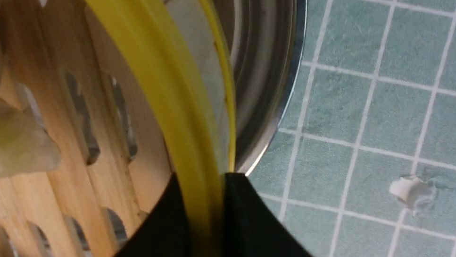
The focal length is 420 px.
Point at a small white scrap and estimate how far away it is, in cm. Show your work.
Pixel: (415, 192)
Edge pixels: (400, 177), (431, 207)
Apparent size = sqrt((431 - 400)^2 + (207 - 177)^2) = 43 px
Physical size ≈ 2.9 cm
Depth = focal length * physical size / apparent size = 420 * 2.9 / 43 = 28.3 cm
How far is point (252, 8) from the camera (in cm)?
24.1
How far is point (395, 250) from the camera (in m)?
0.291
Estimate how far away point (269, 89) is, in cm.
23.9
